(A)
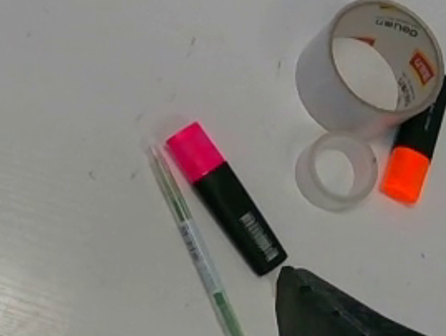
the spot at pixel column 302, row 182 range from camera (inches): 17.3
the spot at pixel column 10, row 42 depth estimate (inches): 16.0
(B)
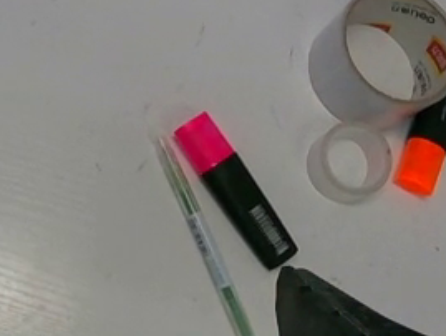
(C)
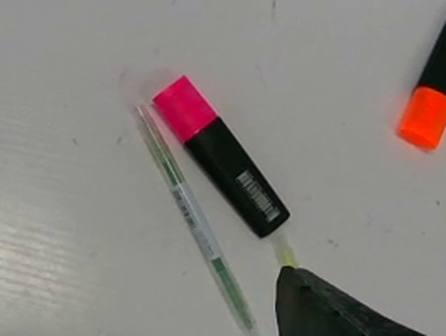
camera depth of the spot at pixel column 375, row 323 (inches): 4.3
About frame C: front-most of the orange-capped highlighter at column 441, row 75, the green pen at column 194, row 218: green pen
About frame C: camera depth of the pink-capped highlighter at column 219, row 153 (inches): 15.0
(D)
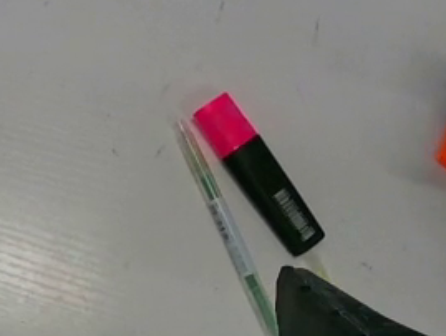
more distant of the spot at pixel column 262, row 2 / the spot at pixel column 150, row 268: spot at pixel column 262, row 2
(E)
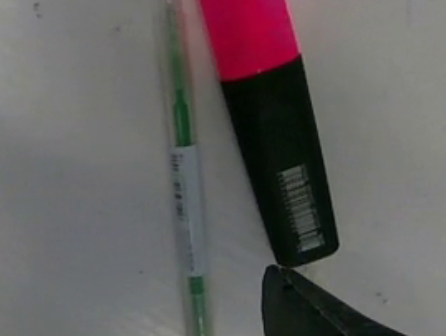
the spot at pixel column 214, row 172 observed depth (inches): 9.1
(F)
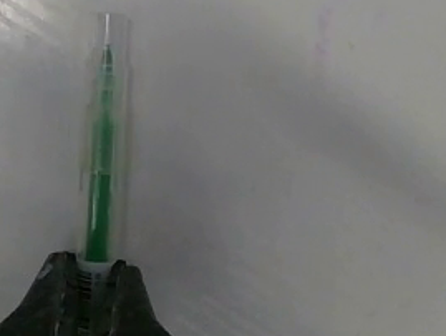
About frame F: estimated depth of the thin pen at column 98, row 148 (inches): 5.6
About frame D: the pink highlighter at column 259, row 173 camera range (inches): 15.2
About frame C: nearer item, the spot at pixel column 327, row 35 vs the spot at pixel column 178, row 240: spot at pixel column 178, row 240
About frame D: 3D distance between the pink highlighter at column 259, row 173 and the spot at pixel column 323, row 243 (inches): 2.4
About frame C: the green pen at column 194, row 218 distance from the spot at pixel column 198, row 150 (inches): 1.5
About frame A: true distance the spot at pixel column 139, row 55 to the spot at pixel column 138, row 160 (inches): 2.9
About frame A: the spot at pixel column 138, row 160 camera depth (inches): 16.2
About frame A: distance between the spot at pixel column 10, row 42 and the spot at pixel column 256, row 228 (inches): 7.7
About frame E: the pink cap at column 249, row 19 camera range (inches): 8.1
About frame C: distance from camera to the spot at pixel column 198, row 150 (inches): 15.0
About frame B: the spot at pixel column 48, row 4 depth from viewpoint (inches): 16.1
